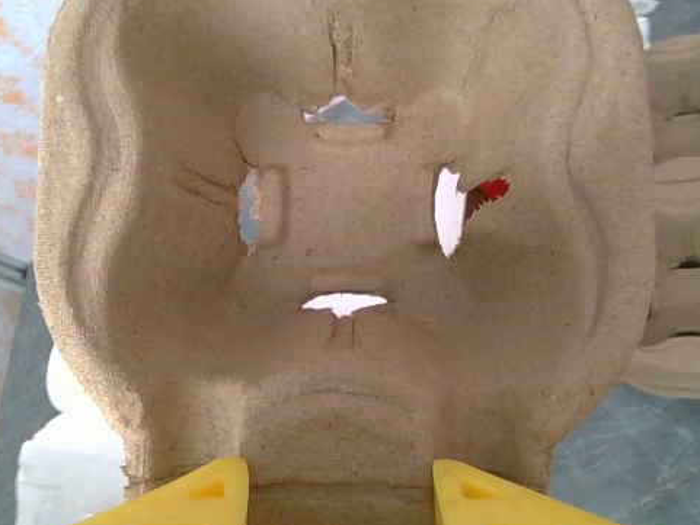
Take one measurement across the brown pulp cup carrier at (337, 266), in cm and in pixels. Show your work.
Actual span ~ 10.2 cm
Edge pixels: (37, 266), (652, 266)
Apparent span = 652 - 37 = 615 px
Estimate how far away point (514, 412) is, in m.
0.094
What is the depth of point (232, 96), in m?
0.129
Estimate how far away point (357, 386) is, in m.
0.093
